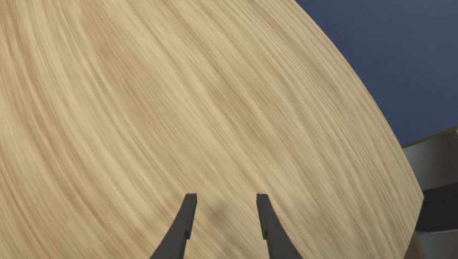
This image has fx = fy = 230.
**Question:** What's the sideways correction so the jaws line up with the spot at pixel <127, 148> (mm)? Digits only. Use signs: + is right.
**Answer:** -62

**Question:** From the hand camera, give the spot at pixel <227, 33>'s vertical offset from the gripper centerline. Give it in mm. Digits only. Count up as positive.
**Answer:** 96

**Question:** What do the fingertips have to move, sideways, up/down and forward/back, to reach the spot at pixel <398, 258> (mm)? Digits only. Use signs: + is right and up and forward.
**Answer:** [207, -136, 32]

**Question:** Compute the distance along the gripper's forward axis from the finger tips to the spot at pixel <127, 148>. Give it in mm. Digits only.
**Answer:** 20

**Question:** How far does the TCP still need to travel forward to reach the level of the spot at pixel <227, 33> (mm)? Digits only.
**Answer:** 107

